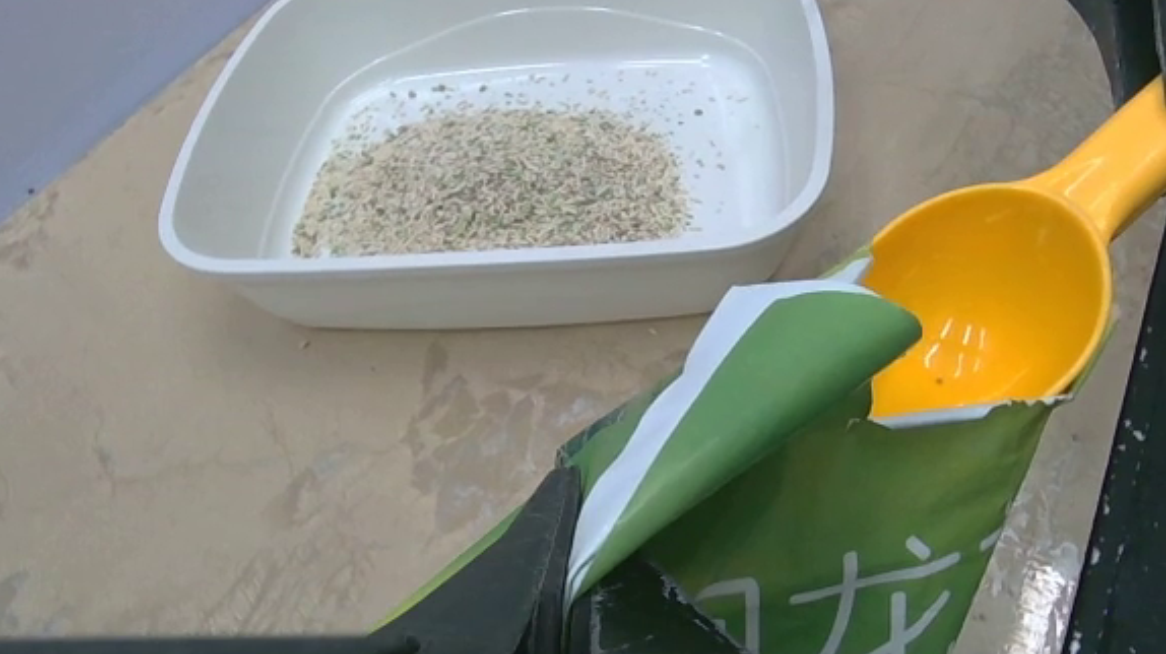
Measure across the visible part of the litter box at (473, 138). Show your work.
Real size: about 35.8 cm
Endpoints: (179, 156), (832, 117)
Apparent size = sqrt((832 - 179)^2 + (156 - 117)^2) = 654 px
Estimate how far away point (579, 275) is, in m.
0.379
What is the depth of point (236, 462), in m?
0.418
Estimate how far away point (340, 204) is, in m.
0.514
